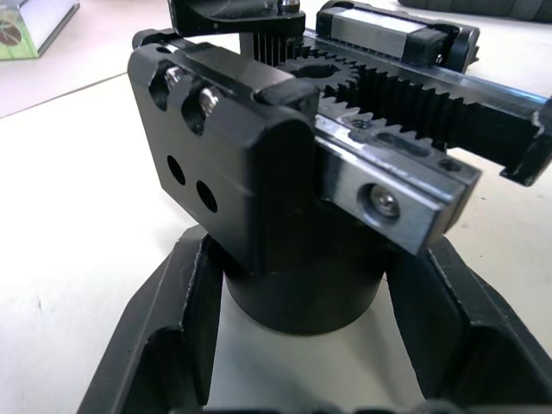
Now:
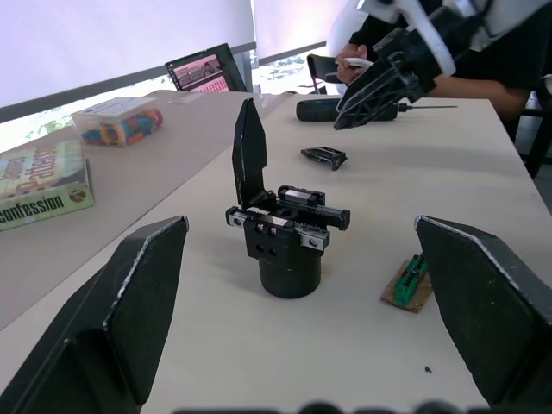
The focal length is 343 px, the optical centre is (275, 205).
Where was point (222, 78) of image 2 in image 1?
out of view
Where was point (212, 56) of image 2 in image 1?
out of view
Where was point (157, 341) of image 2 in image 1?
on the gripper
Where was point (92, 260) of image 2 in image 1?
out of view
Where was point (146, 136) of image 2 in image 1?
out of view
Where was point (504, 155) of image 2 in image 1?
out of view
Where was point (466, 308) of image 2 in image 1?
on the gripper
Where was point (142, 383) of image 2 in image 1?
on the gripper
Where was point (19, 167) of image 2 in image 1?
out of view
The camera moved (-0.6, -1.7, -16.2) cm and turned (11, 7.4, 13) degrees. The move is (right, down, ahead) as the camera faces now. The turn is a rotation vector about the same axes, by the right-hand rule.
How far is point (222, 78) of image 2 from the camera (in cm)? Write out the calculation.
Same point in image 1: out of view, so can't triangulate
Depth by eye ≈ 110.8 cm
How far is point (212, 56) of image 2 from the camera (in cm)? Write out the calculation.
Same point in image 1: out of view, so can't triangulate
Depth by eye ≈ 107.6 cm
